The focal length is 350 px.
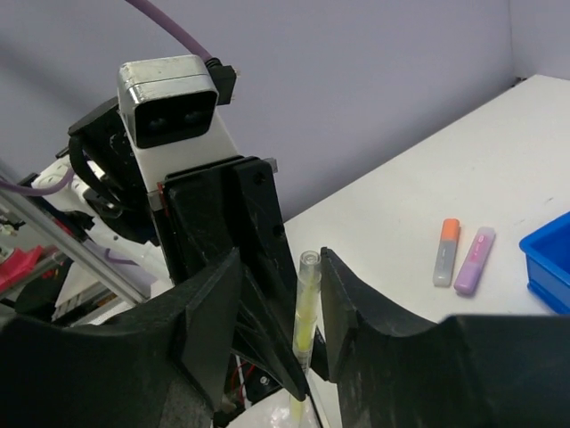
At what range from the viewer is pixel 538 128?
0.627 metres

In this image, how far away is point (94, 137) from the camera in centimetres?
22.7

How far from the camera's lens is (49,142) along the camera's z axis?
0.584m

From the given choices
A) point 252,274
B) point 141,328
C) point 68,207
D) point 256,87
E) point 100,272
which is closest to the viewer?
point 141,328

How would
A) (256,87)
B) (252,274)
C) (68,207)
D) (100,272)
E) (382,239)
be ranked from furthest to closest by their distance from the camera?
(100,272)
(256,87)
(382,239)
(68,207)
(252,274)

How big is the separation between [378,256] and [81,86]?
558mm

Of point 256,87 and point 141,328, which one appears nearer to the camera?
point 141,328

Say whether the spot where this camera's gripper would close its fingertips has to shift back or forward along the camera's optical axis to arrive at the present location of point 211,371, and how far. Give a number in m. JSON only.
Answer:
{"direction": "back", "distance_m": 0.052}

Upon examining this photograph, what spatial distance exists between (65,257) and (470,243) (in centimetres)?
120.2

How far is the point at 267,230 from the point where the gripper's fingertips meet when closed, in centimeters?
4.8

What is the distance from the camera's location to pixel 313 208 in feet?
2.503

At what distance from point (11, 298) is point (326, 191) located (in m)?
1.079

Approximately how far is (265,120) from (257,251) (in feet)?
1.770

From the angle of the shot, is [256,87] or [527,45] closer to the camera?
[256,87]

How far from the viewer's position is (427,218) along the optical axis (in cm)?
59.1

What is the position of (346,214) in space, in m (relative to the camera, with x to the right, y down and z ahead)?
(0.107, 0.006, 0.696)

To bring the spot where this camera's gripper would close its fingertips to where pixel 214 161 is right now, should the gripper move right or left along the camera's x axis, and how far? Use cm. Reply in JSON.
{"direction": "left", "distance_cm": 4.0}

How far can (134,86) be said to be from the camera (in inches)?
6.19

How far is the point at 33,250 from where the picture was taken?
1.173 metres

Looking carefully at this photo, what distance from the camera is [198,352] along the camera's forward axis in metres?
0.084

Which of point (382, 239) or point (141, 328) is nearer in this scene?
point (141, 328)

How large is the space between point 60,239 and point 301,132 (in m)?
0.508

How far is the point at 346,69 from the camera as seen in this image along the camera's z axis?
0.690 m

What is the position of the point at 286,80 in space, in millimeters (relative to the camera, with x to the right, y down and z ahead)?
(-13, -250, 668)

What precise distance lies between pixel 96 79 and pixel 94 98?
0.100 feet

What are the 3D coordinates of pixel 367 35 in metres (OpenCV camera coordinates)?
(0.144, -0.339, 0.669)

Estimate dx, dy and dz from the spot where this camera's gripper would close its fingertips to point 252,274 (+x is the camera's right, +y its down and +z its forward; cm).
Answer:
(-1.6, 1.4, 3.7)
